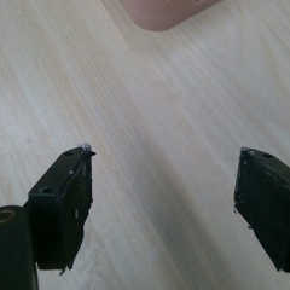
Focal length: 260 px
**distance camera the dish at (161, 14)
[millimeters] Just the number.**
161

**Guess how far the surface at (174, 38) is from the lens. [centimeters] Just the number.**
17.3

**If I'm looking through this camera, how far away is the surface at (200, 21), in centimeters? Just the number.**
17.4

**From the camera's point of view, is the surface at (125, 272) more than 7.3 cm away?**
Yep.

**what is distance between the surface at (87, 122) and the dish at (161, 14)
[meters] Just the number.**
0.081

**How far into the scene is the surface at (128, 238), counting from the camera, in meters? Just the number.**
0.151

